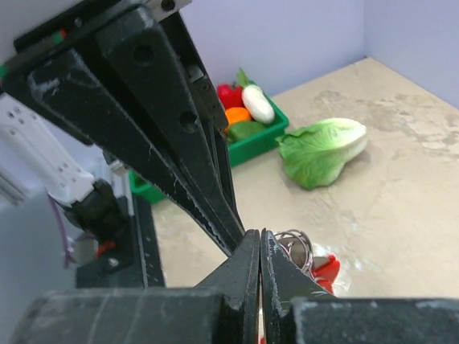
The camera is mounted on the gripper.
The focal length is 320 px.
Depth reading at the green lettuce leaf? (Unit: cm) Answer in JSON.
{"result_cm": 59.3}

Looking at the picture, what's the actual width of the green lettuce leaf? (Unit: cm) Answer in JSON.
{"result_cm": 11.3}

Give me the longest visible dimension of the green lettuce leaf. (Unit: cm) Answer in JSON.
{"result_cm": 16.8}

